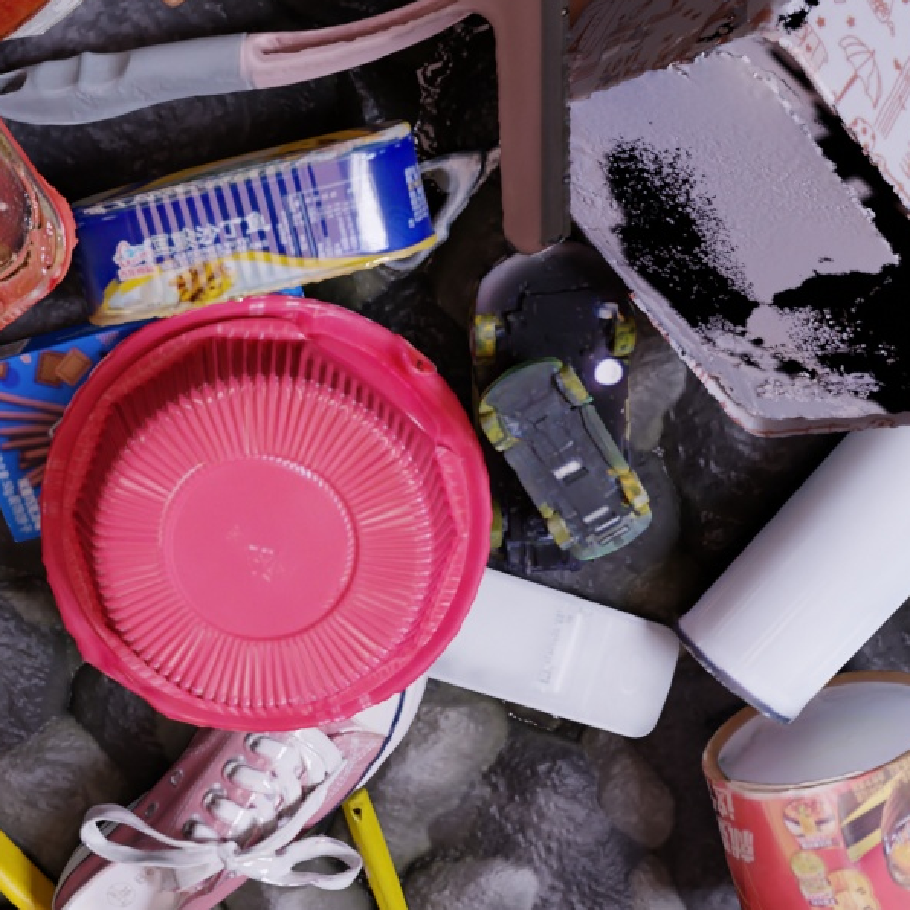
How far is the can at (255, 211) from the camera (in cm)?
56.5
